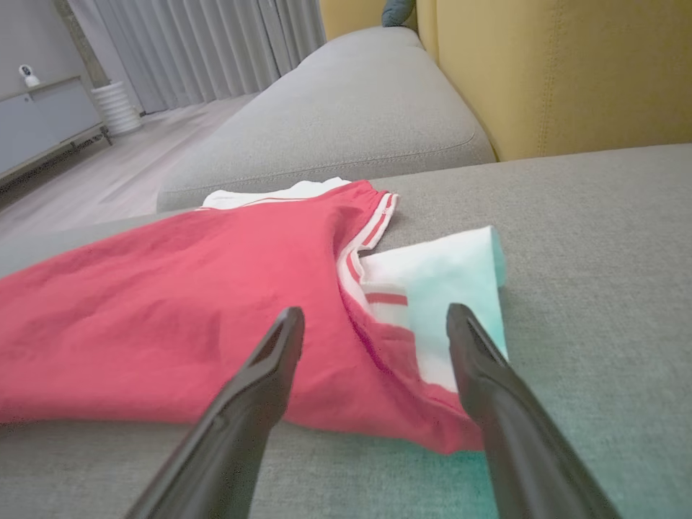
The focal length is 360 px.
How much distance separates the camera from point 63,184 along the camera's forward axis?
7.157 feet

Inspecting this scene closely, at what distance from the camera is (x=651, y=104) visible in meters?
0.378

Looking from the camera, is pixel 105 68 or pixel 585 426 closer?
pixel 585 426

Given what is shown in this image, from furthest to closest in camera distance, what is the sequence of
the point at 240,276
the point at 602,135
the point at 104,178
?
the point at 104,178
the point at 602,135
the point at 240,276

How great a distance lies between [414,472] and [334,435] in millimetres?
34

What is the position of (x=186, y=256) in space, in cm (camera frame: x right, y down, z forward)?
(-10.9, -0.1, 25.3)

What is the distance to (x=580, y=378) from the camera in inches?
5.14

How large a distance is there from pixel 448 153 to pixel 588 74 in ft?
0.601

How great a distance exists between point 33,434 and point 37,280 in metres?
0.136

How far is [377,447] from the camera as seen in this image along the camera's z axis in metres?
0.126

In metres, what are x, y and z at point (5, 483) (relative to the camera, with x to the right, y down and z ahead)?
(-0.150, 0.098, 0.150)

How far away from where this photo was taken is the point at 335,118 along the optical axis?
0.610 m

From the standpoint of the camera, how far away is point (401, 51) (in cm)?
119.6

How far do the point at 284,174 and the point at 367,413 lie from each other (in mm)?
473

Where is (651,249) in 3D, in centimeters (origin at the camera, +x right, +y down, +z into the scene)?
(16.6, -0.6, 18.1)

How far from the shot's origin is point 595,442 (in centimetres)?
11.1

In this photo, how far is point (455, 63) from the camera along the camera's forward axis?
35.42 inches

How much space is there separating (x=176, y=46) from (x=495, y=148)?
3.783 meters

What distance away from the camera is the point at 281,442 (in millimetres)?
136

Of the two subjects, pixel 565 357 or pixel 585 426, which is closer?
pixel 585 426

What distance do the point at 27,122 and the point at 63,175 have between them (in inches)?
13.31

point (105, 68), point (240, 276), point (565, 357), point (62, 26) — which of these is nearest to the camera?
point (565, 357)

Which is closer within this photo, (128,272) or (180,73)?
(128,272)
